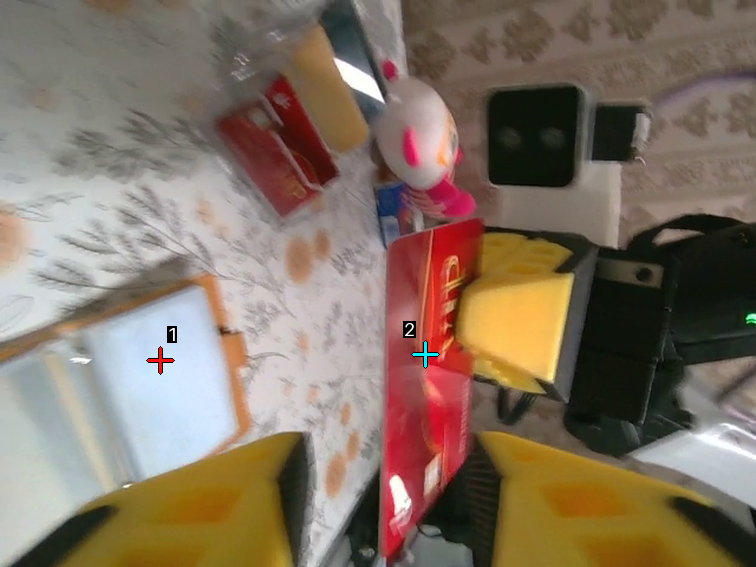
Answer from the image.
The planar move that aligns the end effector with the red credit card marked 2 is 0.9 cm to the right and 0.4 cm up.
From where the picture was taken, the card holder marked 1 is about 22.5 cm away.
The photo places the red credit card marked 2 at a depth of 11.9 cm.
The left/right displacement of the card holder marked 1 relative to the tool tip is 11.1 cm to the left.
